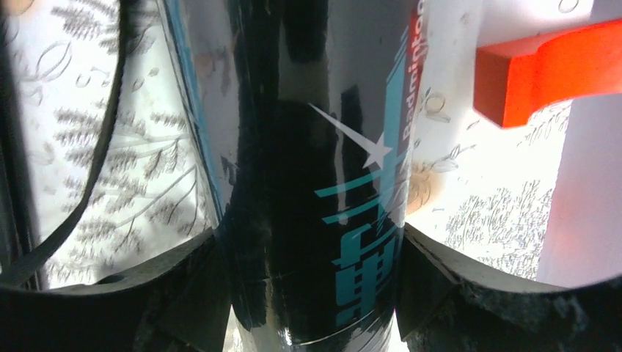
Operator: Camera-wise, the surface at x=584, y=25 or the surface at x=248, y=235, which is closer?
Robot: the surface at x=248, y=235
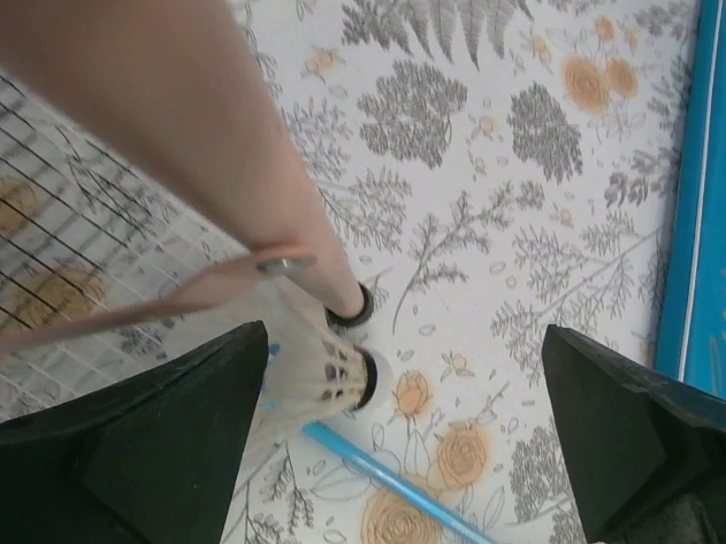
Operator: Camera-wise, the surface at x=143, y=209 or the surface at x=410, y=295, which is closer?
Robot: the surface at x=143, y=209
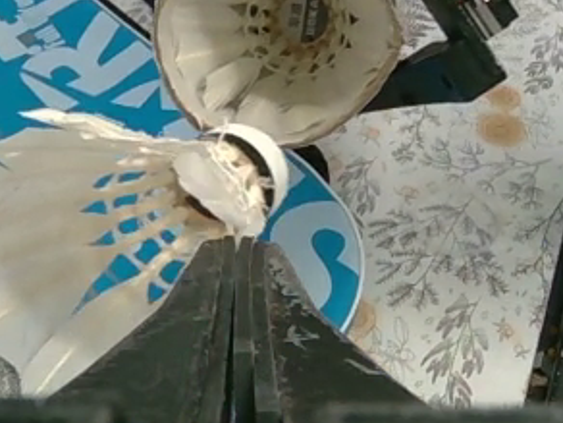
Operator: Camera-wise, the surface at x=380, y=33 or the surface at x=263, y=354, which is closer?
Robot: the surface at x=263, y=354
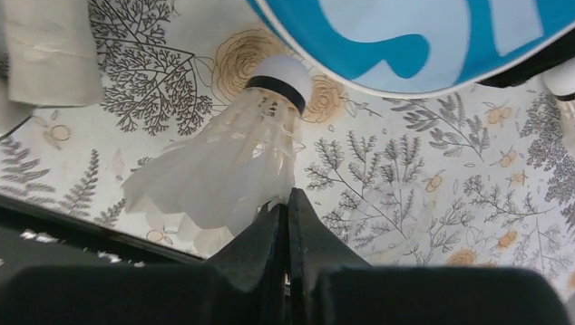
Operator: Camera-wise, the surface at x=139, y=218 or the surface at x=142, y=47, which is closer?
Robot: the surface at x=142, y=47
